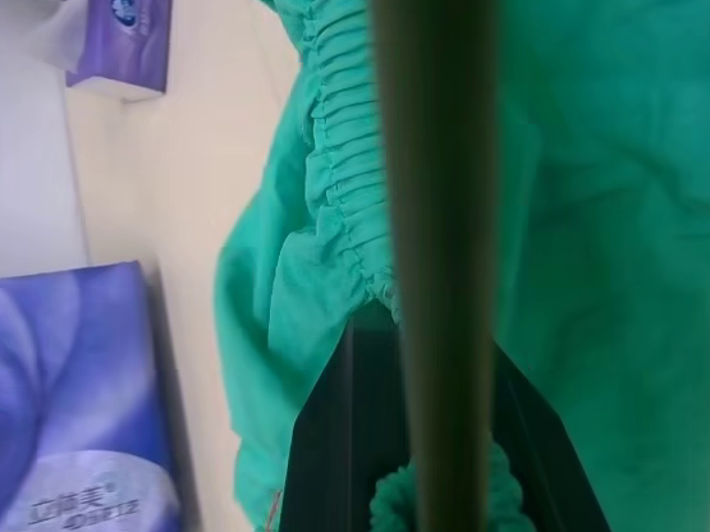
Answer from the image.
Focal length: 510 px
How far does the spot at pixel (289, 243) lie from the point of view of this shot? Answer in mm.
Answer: Roughly 111 mm.
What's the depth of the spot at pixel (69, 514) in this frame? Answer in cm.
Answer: Around 35.8 cm.
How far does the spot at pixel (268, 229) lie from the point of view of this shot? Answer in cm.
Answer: That's 12.0 cm.
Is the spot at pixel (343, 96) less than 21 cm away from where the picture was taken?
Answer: Yes
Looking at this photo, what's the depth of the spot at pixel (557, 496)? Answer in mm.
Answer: Roughly 59 mm from the viewpoint.
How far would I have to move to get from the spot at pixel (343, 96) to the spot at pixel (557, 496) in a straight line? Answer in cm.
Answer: About 7.2 cm.
